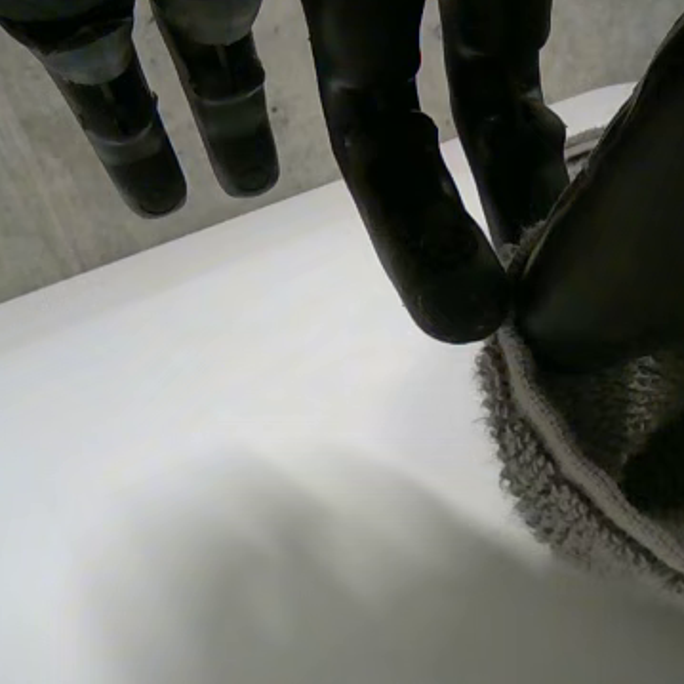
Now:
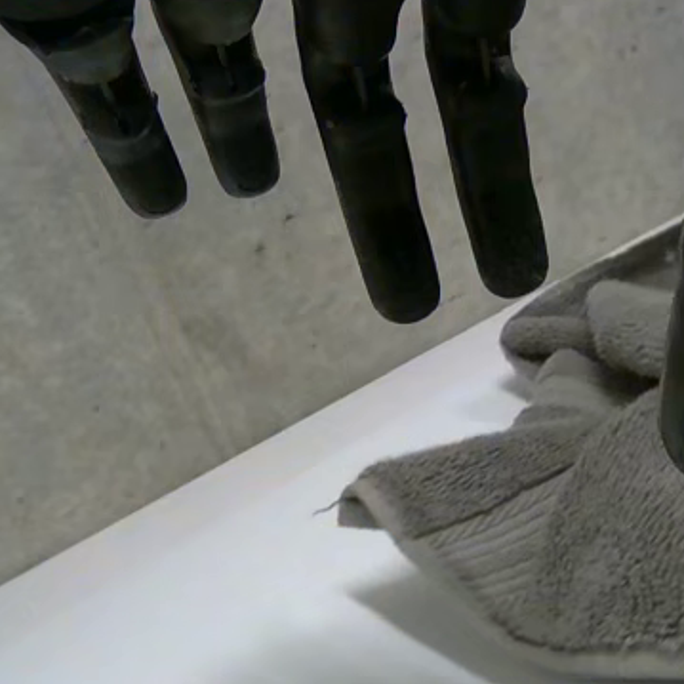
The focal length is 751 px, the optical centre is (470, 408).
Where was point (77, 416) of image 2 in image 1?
out of view
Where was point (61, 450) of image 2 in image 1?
out of view
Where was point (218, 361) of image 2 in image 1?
[63, 167]
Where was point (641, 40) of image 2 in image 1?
out of view
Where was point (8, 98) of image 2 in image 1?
out of view
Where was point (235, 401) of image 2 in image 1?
[81, 214]
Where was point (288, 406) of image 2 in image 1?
[143, 229]
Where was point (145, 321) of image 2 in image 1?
out of view
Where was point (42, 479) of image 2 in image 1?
out of view
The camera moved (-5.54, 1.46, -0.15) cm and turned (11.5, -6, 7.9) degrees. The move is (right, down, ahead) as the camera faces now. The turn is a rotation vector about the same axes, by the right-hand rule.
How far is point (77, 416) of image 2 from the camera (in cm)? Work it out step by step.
In image 1: out of view, so can't triangulate
Estimated depth ≈ 57.9 cm
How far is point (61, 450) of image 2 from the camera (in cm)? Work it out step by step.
In image 1: out of view, so can't triangulate
Estimated depth ≈ 57.4 cm
